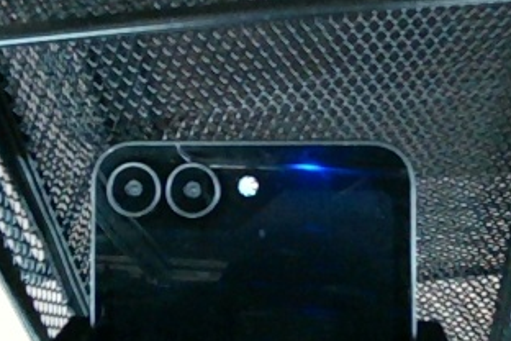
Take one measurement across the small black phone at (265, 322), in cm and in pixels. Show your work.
Actual size ≈ 7.3 cm
Opposite edges: (92, 322), (413, 322)
Size in pixels = 413 - 92 = 321 px
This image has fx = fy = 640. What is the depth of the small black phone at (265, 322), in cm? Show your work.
Distance = focal length * actual size / size in pixels = 640 * 7.3 / 321 = 14.6 cm
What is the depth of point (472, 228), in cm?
21.1
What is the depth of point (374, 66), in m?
0.155
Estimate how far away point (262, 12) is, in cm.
11.0
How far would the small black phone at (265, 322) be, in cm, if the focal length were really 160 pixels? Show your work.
Distance = focal length * actual size / size in pixels = 160 * 7.3 / 321 = 3.6 cm
